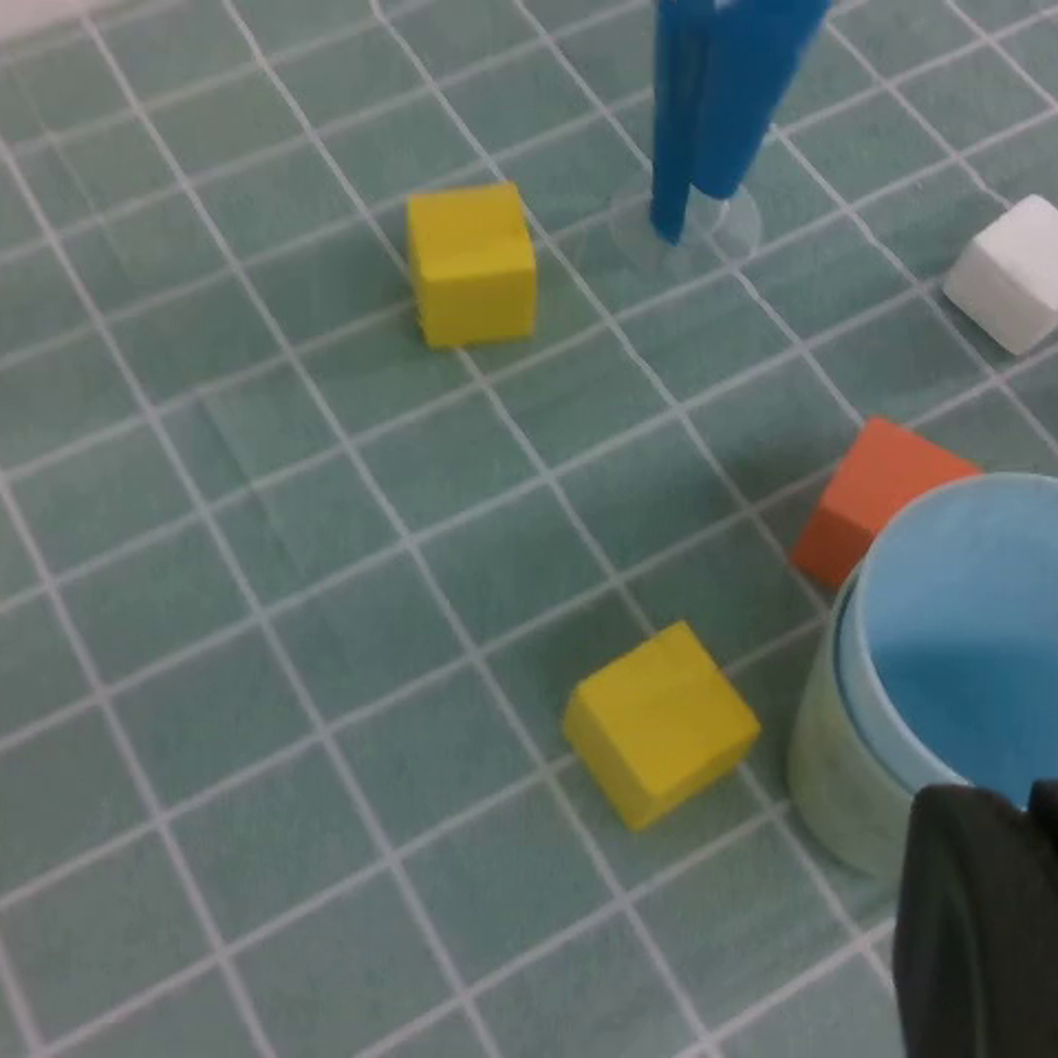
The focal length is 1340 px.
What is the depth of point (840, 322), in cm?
47.9
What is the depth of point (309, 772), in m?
0.388
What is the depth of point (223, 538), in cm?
42.7
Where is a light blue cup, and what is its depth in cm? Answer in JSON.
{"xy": [1021, 633], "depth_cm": 32.6}
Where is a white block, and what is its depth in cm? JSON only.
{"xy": [1026, 274], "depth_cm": 45.4}
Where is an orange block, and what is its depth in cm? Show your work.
Pixel: (889, 463)
Edges: (833, 587), (926, 440)
Size in the image = sqrt((926 - 833)**2 + (587 - 440)**2) = 174 px
Real size ~ 5.3 cm
Distance = focal length * real size / size in the image = 1340 * 5.3 / 174 = 40.8 cm
